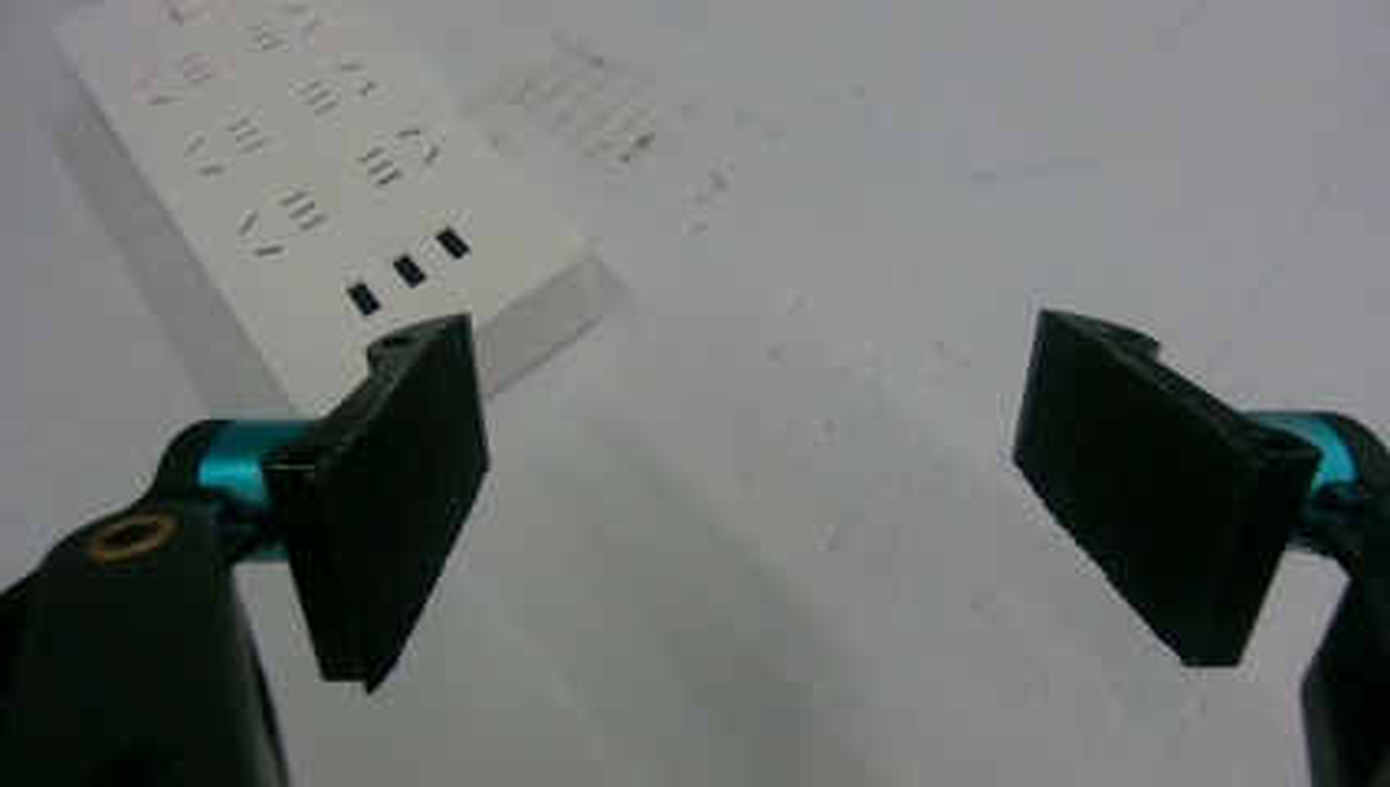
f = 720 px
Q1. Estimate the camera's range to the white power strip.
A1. ~0.209 m

